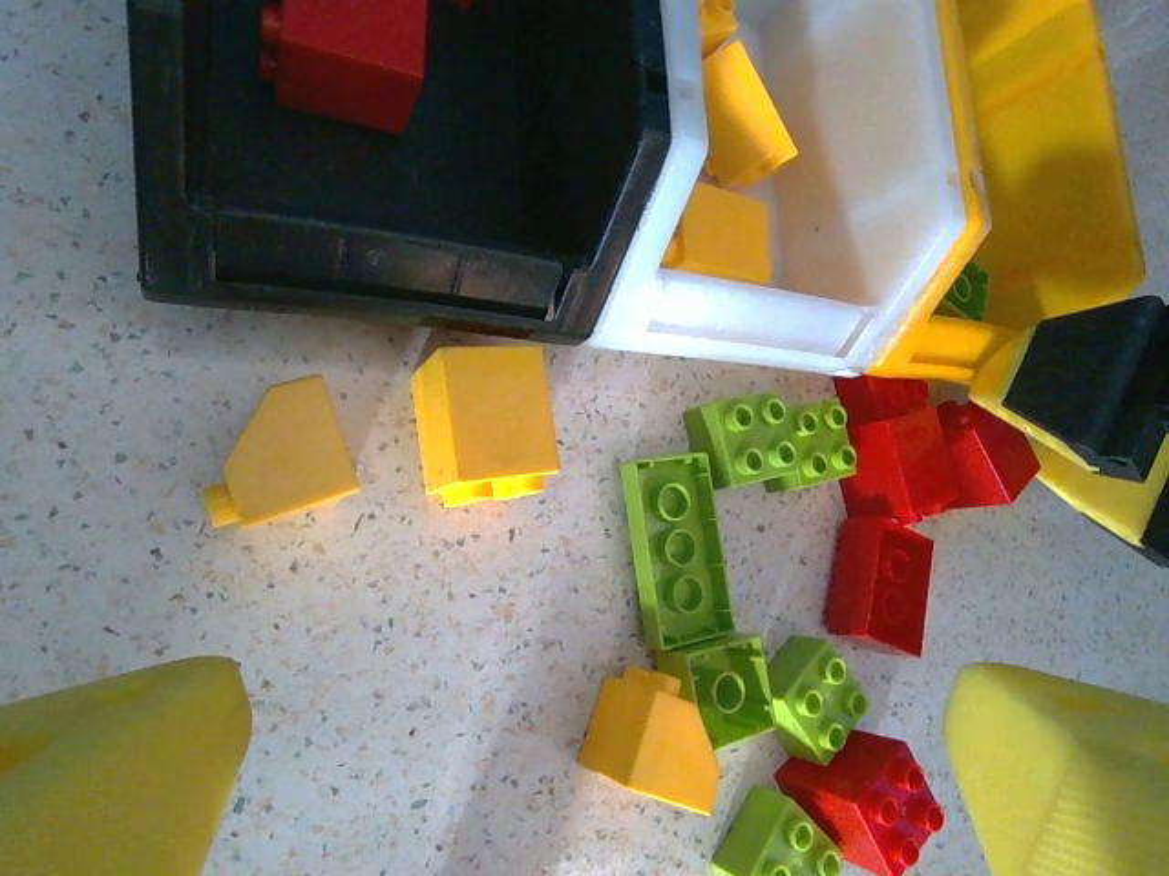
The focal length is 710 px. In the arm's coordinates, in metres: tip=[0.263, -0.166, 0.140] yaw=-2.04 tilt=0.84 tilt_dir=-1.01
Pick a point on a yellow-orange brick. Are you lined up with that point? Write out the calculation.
Yellow-orange brick: at (649, 734)
Spot straight below the gripper: (371, 640)
Gap right in the picture ≈ 0.074 m
Gap up in the picture ≈ -0.026 m
Picture right, in the arm's axes = (cos(yaw), sin(yaw)) = (cos(-2.04), sin(-2.04)) = (-0.452, -0.892)
Picture up, in the arm's axes = (-sin(yaw), cos(yaw)) = (0.892, -0.452)
Move = gap right * picture right + gap up * picture up = 0.074 * (-0.452, -0.892) + (-0.026) * (0.892, -0.452) = (-0.057, -0.054) m
New position = tip + move = (0.263, -0.166) + (-0.057, -0.054) = (0.206, -0.220) m
Length of the move = sqrt((-0.057)^2 + (-0.054)^2) = 0.079 m
Lined up (within 0.02 m)? 0.079 >= 0.02, so no
